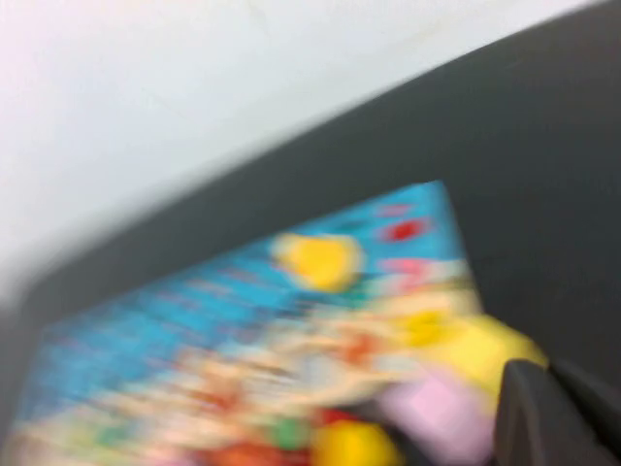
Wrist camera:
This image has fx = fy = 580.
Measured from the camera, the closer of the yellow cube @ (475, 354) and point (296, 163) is the yellow cube @ (475, 354).
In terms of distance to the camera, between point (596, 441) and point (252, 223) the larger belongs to point (252, 223).
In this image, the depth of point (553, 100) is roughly 465 mm.
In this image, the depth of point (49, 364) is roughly 564 mm.
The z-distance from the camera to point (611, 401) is 94 mm.
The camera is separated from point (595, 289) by 334 mm.
